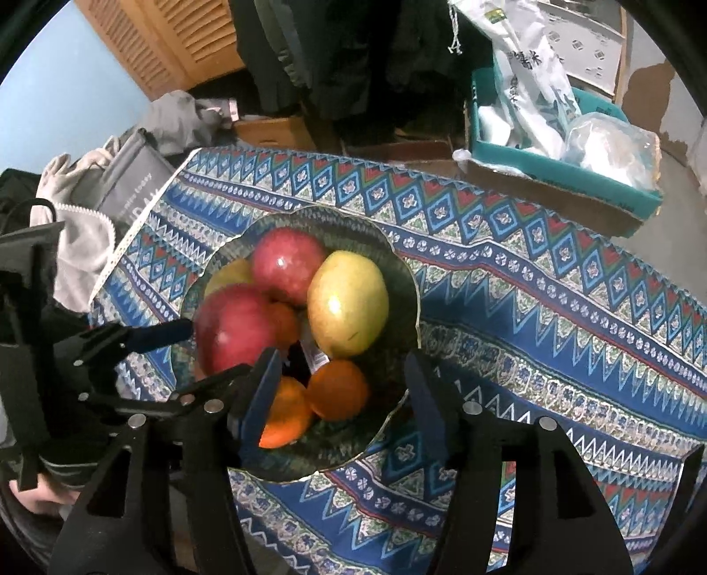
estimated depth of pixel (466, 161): 34 cm
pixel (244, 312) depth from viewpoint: 16 cm
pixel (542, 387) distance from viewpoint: 16 cm
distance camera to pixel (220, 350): 15 cm
